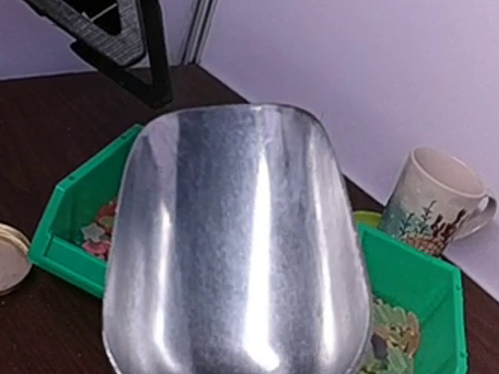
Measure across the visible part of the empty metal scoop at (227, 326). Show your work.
Physical span ≈ 5.6 cm
Edges: (103, 326), (370, 326)
Apparent span = 370 − 103 = 267 px
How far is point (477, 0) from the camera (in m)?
0.556
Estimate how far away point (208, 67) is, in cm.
93.6
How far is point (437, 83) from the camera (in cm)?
62.1
